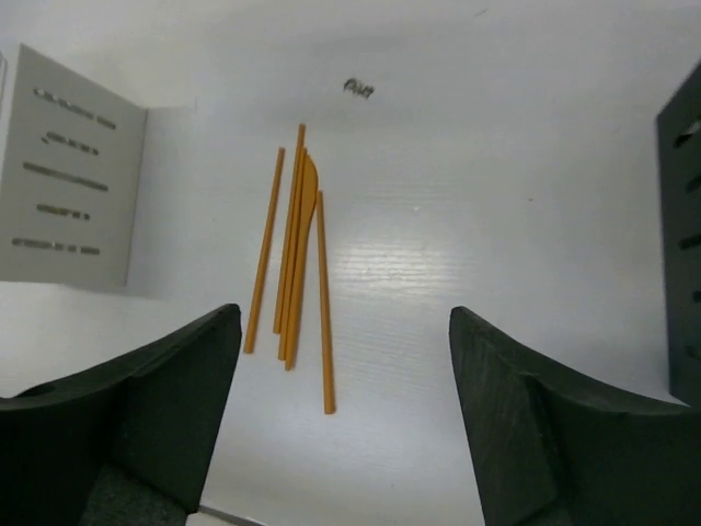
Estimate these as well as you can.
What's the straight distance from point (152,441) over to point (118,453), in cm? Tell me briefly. That's roughly 1.2 centimetres.
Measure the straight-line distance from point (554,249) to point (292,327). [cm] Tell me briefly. Looks like 21.7 centimetres.
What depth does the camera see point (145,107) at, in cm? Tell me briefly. 45.4 centimetres from the camera.
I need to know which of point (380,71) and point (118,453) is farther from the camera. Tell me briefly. point (380,71)
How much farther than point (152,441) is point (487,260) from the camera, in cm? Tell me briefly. Something like 23.8 centimetres.
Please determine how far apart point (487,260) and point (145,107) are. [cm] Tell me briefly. 38.6 centimetres or so.
